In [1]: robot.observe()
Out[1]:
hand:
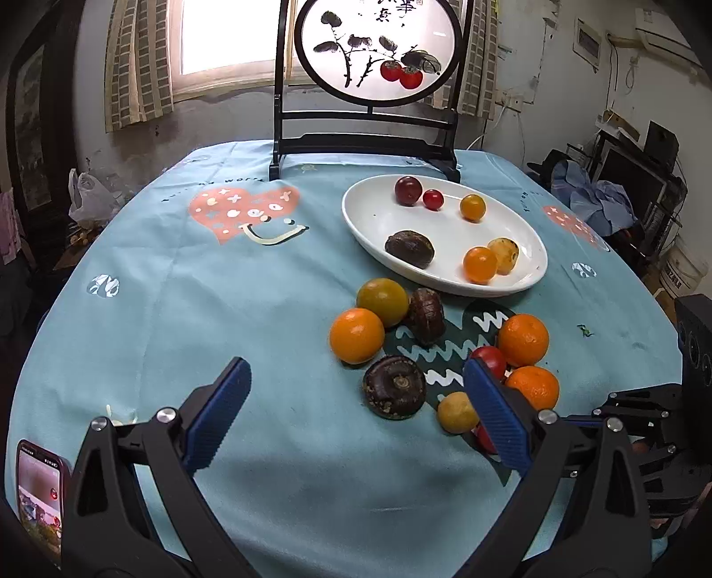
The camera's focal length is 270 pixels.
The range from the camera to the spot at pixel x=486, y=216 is 367 mm.
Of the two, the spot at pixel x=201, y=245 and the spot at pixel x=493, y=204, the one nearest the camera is the spot at pixel x=201, y=245.
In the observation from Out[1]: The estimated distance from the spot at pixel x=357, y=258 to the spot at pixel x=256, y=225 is 129 mm.
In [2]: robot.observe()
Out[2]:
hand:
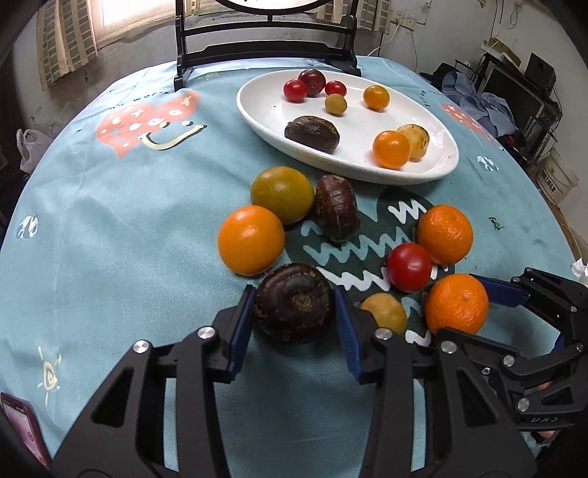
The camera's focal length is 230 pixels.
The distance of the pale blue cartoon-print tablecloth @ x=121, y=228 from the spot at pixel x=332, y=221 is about 154 mm.
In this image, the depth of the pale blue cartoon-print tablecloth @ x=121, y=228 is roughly 136 mm.
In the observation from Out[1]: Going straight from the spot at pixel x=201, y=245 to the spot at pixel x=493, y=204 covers 400 mm.
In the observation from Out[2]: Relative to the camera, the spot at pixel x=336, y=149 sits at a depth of 199 mm.
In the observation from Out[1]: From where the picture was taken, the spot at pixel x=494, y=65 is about 718 mm away.
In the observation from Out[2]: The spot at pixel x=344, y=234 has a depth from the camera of 132 mm.
